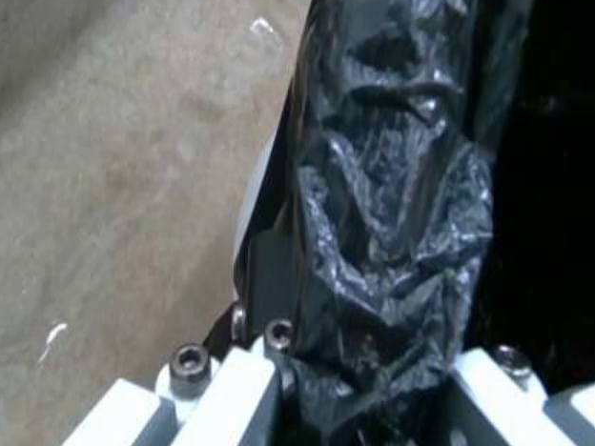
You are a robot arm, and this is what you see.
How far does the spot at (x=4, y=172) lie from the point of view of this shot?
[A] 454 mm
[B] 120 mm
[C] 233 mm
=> [A]
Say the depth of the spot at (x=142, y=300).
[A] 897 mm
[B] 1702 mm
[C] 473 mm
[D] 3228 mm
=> [C]
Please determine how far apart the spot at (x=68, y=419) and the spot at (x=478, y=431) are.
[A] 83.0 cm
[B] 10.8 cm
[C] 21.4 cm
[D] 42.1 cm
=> [D]
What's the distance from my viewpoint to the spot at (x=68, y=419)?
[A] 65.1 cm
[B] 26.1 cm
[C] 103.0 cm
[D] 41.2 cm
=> [D]
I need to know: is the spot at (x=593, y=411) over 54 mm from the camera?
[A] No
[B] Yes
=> [B]
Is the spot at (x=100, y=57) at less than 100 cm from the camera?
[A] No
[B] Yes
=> [B]
